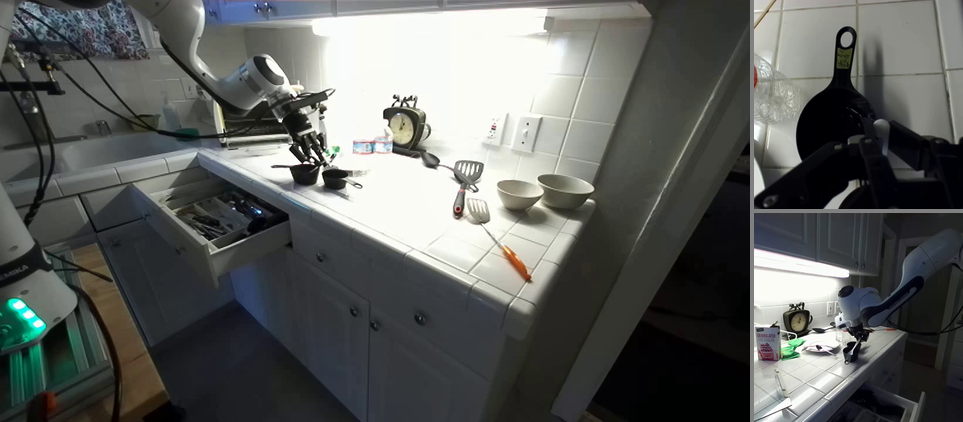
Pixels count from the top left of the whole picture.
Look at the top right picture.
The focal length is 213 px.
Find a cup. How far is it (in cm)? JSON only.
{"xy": [830, 116], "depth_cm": 25.2}
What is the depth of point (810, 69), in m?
0.280
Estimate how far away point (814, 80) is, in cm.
27.4
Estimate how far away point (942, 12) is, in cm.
28.1
